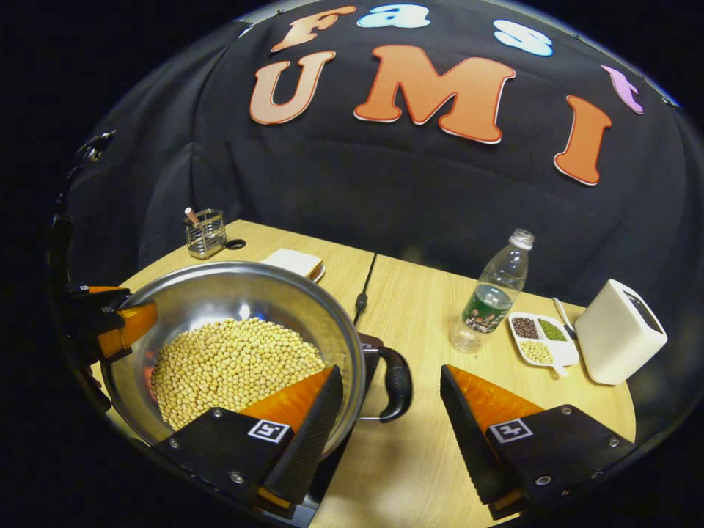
The distance of the plastic bottle at 496,293 from the steel pot at 235,275 is about 32 cm.
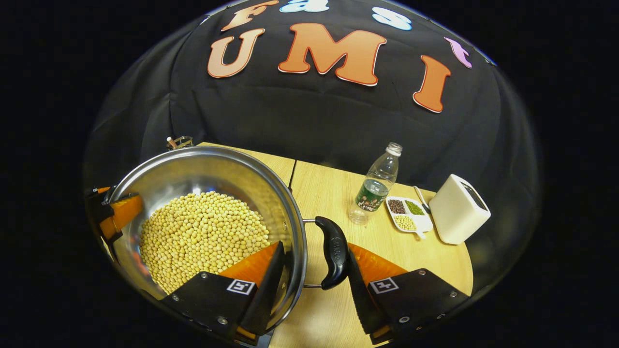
The distance of the spot at pixel 415,206 from the pot at 227,165 is about 56 cm.
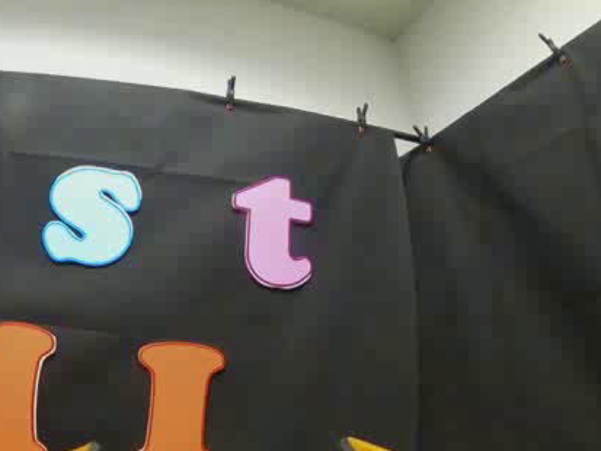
The distance of the spot at pixel 480,317 from the spot at pixel 344,389 is about 38 cm.
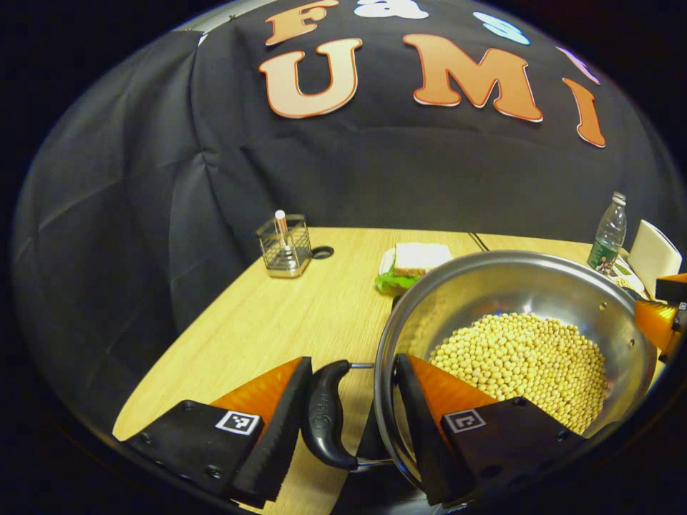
The distance of the steel pot at 506,257 from the spot at pixel 291,94 is about 62 cm.
